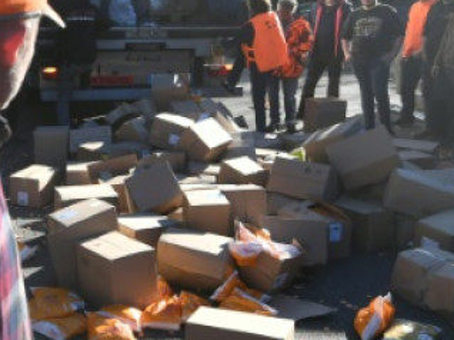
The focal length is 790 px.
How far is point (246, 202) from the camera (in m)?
5.547
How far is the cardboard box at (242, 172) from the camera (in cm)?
614.1
